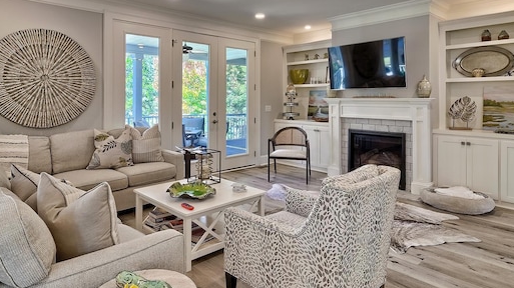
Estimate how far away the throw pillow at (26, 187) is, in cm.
174.8
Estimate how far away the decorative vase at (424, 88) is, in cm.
435.5
